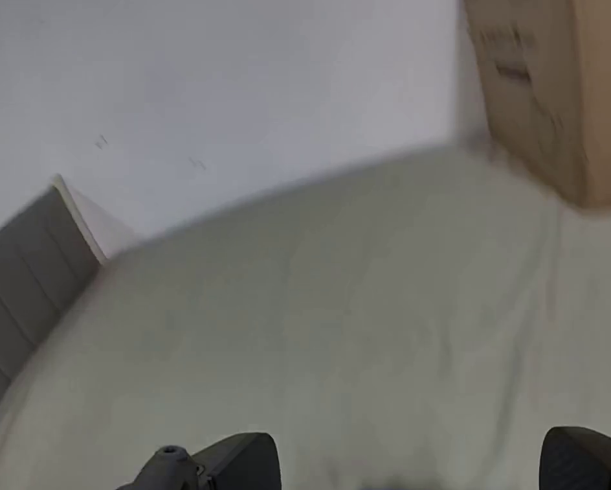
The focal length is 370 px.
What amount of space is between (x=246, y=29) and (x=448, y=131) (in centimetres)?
68.7

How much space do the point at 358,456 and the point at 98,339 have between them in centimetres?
72.1

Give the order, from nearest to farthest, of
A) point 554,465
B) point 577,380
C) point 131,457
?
point 554,465
point 577,380
point 131,457

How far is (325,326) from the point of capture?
1.675 feet

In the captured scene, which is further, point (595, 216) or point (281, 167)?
point (281, 167)

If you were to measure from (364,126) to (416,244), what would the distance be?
59.3cm

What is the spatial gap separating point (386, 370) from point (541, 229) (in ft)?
1.140

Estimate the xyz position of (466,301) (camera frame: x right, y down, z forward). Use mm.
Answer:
(206, 74, 439)

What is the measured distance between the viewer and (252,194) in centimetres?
123.0

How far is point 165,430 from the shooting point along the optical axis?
0.457 meters

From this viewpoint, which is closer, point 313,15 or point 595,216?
point 595,216

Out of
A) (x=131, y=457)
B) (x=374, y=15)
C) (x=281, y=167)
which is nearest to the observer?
(x=131, y=457)

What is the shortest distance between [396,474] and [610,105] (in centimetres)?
58.4

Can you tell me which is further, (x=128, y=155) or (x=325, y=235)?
(x=128, y=155)

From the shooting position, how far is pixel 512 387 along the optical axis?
1.009 feet

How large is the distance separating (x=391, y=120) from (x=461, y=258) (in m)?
0.664

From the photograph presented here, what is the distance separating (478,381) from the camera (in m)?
0.333

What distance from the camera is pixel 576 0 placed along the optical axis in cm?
34.0

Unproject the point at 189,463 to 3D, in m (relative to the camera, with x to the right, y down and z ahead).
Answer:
(-0.032, 0.051, 0.078)

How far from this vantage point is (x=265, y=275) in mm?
709

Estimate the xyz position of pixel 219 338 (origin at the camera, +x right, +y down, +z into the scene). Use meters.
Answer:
(-0.147, 0.149, 0.593)

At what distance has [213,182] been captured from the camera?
48.28 inches

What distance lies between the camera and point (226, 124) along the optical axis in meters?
1.126
